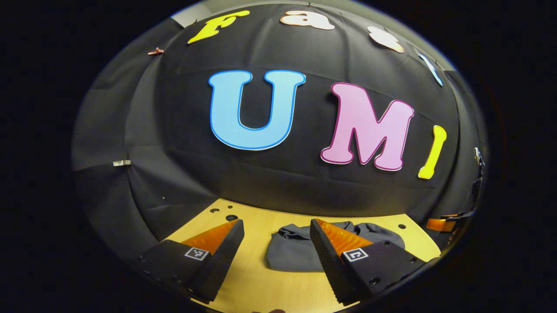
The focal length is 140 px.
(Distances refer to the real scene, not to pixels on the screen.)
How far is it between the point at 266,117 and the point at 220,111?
0.173 m

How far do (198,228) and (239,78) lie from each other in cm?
64.6

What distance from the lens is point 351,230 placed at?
0.455m

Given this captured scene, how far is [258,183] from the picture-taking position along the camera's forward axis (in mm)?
546

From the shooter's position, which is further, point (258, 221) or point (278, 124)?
point (258, 221)

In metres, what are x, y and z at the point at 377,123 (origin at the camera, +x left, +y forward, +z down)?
(-0.337, 0.369, -0.142)

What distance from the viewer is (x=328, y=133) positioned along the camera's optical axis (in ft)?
1.382

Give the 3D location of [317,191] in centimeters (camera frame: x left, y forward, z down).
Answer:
(-15.8, 51.6, 14.1)

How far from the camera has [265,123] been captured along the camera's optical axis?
444mm

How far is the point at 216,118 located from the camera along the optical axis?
0.458 m

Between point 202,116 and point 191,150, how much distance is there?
0.593 ft

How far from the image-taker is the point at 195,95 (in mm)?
441

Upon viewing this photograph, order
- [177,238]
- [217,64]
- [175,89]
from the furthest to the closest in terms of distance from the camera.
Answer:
[175,89] > [217,64] > [177,238]

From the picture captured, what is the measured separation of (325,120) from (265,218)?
19.52 inches

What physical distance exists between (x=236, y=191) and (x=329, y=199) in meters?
0.402

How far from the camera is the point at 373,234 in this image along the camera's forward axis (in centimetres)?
40.8

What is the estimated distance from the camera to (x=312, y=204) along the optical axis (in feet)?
1.807

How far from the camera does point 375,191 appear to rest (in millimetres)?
471

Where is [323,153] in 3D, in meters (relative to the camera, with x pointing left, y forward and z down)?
(-0.153, 0.444, -0.026)

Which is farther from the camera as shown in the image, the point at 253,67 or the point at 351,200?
the point at 351,200

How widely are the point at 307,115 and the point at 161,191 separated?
2.561ft

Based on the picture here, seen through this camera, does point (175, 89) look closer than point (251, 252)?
No

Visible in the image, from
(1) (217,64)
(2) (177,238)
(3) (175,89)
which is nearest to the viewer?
(2) (177,238)
